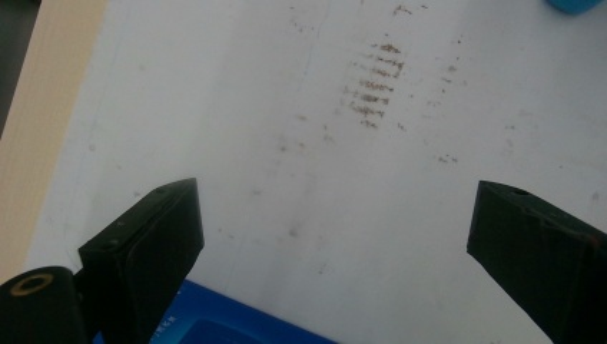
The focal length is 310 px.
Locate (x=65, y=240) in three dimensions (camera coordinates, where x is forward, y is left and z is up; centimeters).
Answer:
(31.1, 24.1, -6.8)

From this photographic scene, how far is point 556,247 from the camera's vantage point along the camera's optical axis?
0.062 meters

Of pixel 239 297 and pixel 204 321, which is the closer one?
pixel 204 321

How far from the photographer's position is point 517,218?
72 mm

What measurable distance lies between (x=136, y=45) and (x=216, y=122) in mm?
107

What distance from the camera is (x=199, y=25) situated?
282mm

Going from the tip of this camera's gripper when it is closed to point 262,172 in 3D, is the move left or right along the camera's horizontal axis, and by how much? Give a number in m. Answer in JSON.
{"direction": "left", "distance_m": 0.047}

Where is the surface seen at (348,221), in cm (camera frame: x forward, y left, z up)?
(27.5, -3.9, -4.3)

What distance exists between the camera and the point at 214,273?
0.293 m

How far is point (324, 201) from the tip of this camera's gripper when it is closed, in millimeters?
165

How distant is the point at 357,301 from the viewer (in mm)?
278

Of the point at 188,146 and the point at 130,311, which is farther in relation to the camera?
the point at 188,146

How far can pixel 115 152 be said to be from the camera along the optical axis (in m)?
0.299

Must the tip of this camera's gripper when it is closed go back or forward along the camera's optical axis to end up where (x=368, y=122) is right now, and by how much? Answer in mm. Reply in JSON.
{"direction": "forward", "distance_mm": 156}

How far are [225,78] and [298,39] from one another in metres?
0.074

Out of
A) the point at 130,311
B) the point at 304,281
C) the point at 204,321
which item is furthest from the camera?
the point at 304,281

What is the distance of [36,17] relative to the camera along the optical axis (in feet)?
1.012

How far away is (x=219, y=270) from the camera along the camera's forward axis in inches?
11.49

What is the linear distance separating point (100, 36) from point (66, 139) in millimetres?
106

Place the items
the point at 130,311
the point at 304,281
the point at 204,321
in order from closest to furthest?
the point at 130,311
the point at 204,321
the point at 304,281

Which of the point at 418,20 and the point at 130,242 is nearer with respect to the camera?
the point at 130,242

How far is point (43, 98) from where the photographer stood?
0.314m

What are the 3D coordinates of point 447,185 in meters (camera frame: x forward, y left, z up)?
(0.264, -0.122, -0.011)

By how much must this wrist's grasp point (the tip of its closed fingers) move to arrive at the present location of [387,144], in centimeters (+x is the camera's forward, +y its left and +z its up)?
(15.5, -6.2, 3.2)

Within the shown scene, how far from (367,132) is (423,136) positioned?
47 mm

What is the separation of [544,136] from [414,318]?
0.189m

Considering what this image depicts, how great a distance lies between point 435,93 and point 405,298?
0.179 m
